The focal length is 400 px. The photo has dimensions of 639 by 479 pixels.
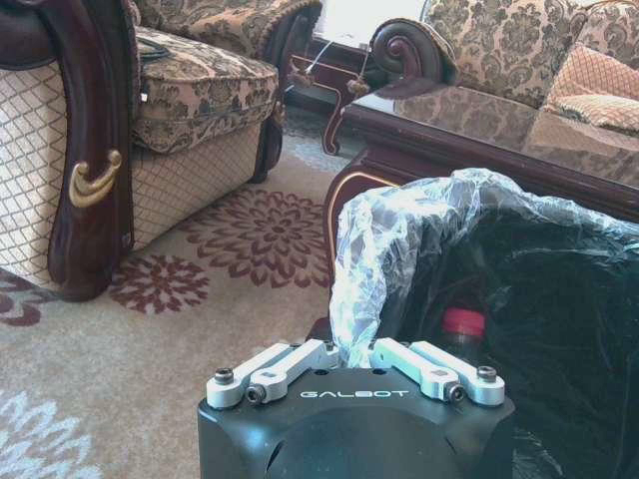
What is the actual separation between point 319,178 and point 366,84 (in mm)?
487

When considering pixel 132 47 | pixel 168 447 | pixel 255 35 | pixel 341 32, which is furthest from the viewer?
pixel 341 32

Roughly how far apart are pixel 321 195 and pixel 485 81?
1178 mm

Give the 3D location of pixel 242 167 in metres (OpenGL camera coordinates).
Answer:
(-0.260, 0.256, -1.288)

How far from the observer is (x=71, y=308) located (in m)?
0.778

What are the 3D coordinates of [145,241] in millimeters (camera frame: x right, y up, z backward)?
(-415, 8, -925)

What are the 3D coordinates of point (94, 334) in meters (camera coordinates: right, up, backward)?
(-0.429, -0.169, -0.739)

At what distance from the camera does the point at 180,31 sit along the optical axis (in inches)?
46.85

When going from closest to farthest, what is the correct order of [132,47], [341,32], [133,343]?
[132,47] < [133,343] < [341,32]

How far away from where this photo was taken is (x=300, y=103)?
2691mm

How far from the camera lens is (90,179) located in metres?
0.670

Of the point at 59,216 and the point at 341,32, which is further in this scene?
the point at 341,32

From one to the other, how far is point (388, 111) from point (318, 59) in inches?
54.64

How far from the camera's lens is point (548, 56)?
1.933m

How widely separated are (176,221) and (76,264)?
0.333 metres

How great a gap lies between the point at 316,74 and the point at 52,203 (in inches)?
56.15

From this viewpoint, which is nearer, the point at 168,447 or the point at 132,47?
the point at 168,447

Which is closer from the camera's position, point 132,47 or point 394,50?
point 132,47

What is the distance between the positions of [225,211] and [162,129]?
0.495 meters

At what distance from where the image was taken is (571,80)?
6.097ft

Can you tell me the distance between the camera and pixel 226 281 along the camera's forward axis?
3.152 feet

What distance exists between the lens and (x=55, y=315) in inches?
29.68

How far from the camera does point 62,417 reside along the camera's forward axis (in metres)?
0.594
